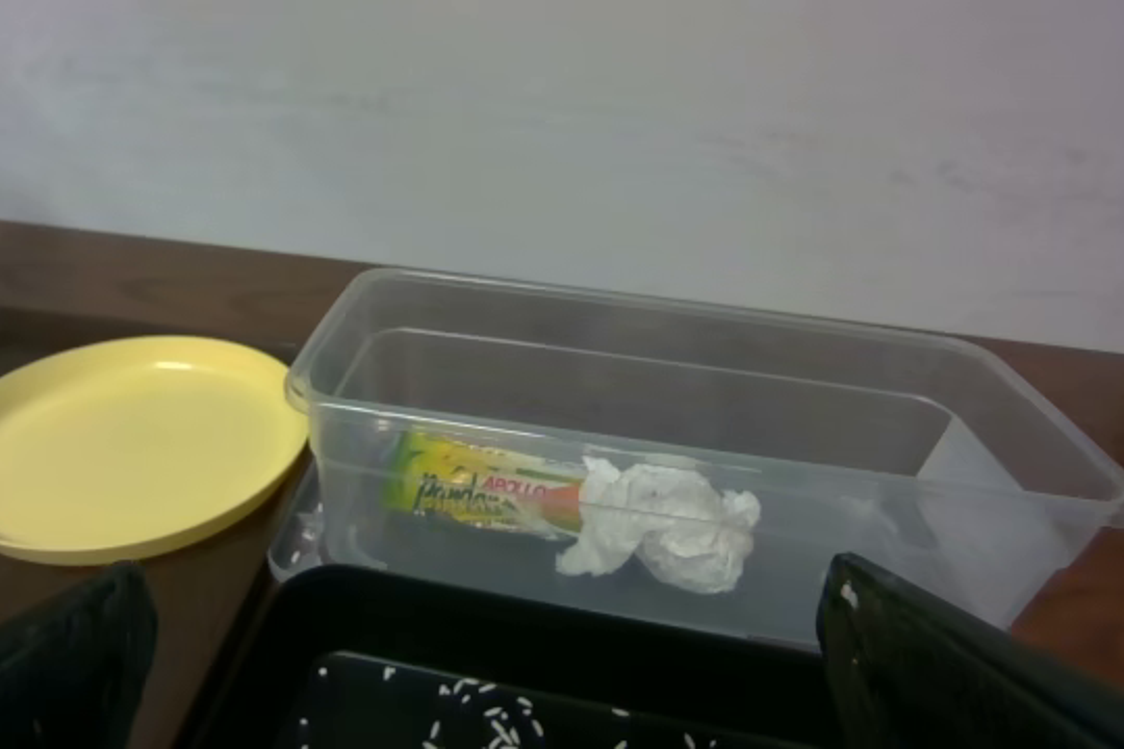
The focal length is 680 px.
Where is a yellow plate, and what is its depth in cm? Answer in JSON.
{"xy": [125, 446], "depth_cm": 36.5}
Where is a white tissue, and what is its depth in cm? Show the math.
Position in the image: (656, 517)
Opposite edges: (581, 516), (750, 538)
Size in pixels = sqrt((750 - 581)^2 + (538 - 516)^2) = 170 px
True size: about 6.5 cm
Distance = focal length * true size / size in pixels = 680 * 6.5 / 170 = 26.0 cm
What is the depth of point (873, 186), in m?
0.546
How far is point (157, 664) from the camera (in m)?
0.259
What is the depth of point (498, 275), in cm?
61.9
